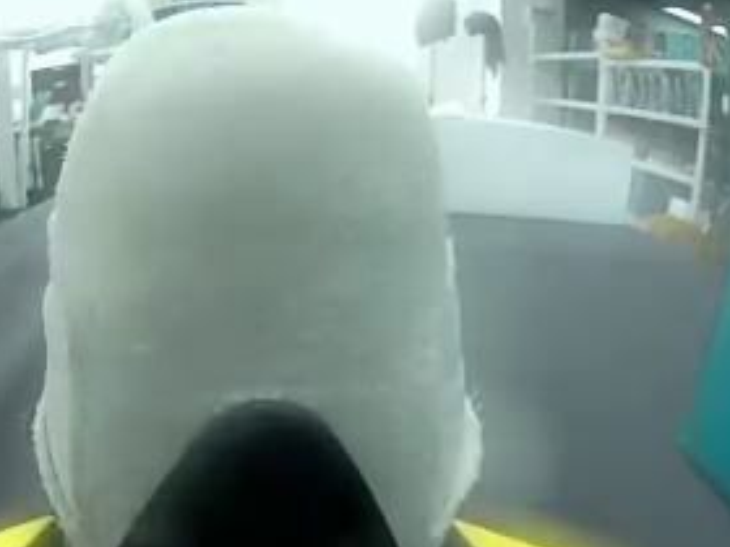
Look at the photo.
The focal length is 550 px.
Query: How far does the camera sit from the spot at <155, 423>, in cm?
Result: about 7 cm
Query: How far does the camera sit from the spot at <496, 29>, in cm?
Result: about 475 cm
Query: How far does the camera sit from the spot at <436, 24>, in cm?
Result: about 458 cm
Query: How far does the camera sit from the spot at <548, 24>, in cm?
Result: about 490 cm
